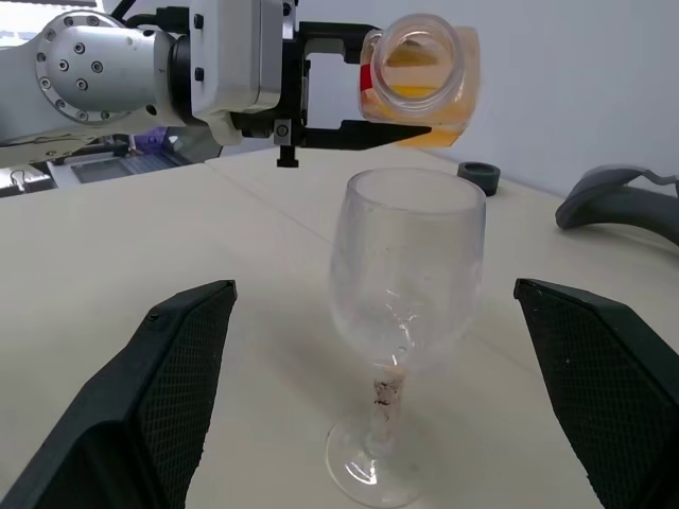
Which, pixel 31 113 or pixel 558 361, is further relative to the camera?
pixel 31 113

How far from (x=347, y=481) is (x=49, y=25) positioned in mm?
299

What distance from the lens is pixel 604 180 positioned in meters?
0.488

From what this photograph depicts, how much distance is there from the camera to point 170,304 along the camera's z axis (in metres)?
0.079

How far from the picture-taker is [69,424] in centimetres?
5.7

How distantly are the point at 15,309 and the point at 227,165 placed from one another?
1.399ft

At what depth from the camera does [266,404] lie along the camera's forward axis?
0.288 meters

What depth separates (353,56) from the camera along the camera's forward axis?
0.709 feet

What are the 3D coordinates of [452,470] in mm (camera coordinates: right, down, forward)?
(71, 129, 252)

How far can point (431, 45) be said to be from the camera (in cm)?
18.3

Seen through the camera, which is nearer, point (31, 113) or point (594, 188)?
point (31, 113)

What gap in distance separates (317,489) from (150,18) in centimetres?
27.5

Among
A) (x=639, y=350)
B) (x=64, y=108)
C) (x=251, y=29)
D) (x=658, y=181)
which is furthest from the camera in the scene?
(x=658, y=181)

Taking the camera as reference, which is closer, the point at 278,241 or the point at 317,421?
the point at 317,421

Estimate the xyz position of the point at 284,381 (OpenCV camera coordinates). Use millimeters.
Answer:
(-36, 92, 307)

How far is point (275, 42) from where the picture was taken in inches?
7.00

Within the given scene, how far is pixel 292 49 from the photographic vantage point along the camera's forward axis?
0.660 ft

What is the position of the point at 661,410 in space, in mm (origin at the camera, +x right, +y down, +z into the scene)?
(47, 22, 60)

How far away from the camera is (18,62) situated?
221 millimetres

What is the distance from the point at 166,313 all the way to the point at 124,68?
0.636ft

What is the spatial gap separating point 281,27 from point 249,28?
15 millimetres

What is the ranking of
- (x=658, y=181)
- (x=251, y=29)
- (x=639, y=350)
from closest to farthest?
(x=639, y=350) < (x=251, y=29) < (x=658, y=181)

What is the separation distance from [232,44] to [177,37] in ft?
0.236
